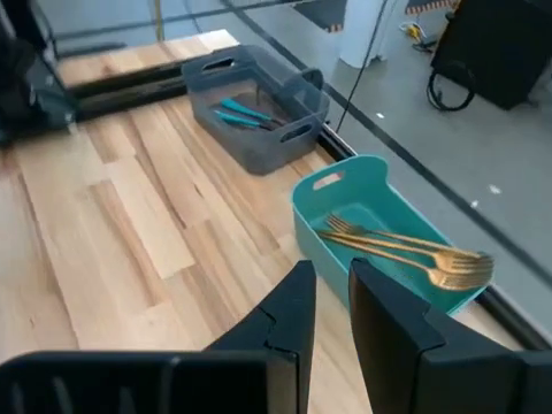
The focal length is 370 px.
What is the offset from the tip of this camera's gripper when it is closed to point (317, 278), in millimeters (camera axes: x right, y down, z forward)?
(32, 64, 319)

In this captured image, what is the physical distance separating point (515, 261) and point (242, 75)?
140.1 centimetres

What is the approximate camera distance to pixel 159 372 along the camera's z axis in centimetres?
3.5

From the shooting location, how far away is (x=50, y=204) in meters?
0.47

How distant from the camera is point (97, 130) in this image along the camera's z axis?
22.16 inches

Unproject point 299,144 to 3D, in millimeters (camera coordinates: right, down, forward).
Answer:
(34, -88, 526)

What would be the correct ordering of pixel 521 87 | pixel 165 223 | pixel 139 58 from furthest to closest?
pixel 521 87, pixel 139 58, pixel 165 223

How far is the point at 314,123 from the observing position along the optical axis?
0.51 metres

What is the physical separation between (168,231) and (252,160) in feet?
0.47

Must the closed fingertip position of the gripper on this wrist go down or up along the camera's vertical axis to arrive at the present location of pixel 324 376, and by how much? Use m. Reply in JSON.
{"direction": "down", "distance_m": 0.146}

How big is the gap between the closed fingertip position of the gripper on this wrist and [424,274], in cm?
34.0

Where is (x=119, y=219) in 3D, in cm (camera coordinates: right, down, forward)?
(-19.0, 1.5, 46.4)

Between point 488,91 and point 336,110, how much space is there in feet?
3.13

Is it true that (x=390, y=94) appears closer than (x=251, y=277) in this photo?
No

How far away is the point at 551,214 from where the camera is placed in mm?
1642

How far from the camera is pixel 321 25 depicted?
2.64 meters

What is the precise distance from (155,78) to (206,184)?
249 millimetres

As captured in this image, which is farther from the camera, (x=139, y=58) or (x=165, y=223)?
(x=139, y=58)

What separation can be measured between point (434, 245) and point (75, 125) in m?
0.53

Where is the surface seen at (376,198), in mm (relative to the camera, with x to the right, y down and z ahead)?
(131, -11, 475)

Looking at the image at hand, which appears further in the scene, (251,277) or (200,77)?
(200,77)

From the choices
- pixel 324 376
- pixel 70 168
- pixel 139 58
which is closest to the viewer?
pixel 324 376

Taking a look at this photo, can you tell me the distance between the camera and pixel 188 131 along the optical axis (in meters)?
0.58

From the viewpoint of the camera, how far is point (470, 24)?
1.98m

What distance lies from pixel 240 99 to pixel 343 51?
1.94 metres

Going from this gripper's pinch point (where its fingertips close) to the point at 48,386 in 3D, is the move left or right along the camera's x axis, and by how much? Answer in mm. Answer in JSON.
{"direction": "left", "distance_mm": 39}

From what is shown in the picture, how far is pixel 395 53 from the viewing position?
250.9cm
